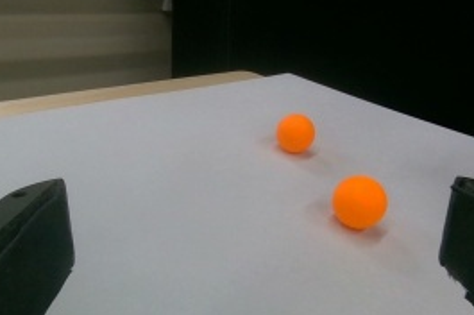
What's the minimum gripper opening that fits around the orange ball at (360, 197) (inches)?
1.5 inches
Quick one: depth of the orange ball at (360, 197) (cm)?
28.1 centimetres
